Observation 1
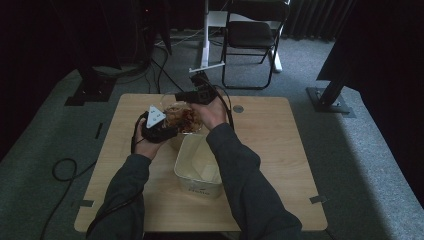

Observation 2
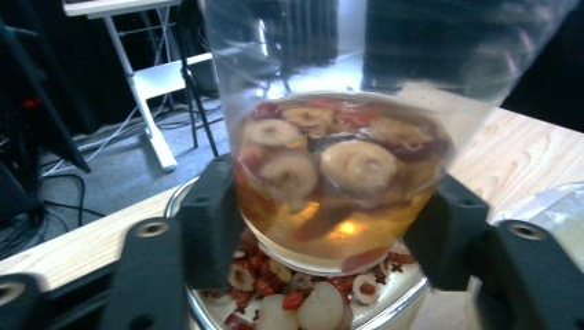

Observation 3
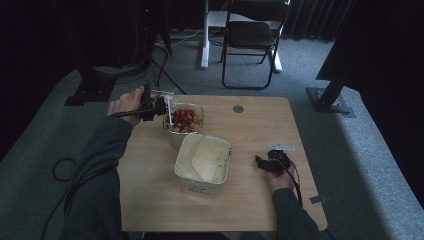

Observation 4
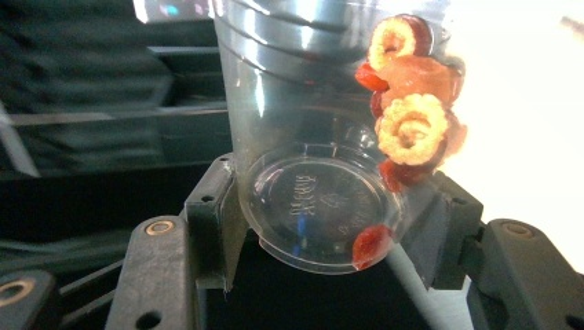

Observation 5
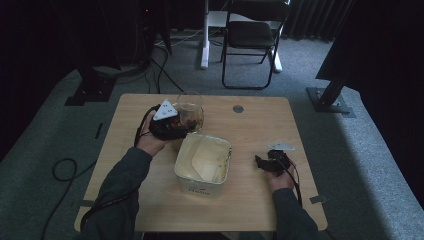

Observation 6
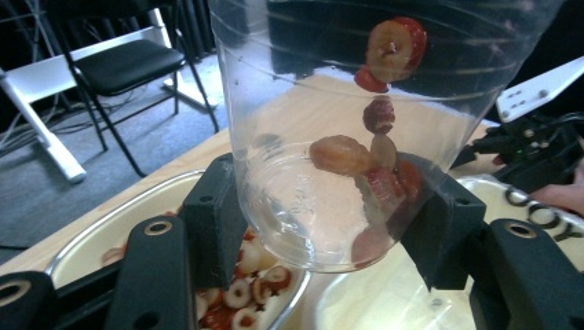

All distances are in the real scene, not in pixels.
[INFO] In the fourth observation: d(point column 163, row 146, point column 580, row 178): 153.4 cm.
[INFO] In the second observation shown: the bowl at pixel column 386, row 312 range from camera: 12.2 cm.
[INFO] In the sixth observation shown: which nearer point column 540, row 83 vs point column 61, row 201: Point column 540, row 83.
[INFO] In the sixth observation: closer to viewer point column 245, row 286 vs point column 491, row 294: Point column 491, row 294.
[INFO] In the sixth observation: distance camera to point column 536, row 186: 30.3 cm.
